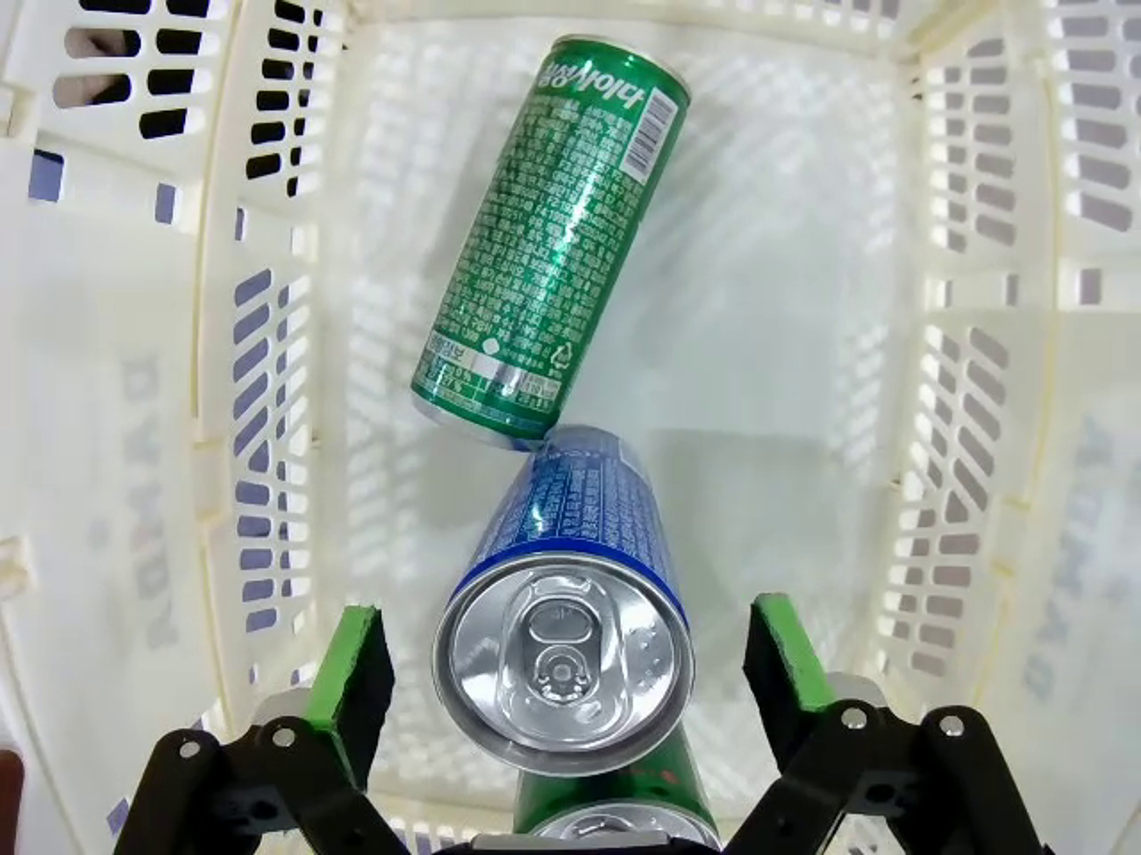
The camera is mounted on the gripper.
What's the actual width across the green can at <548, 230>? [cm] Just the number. 4.8
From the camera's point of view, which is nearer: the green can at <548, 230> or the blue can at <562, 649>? blue can
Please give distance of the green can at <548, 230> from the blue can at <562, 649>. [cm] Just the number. 12.2
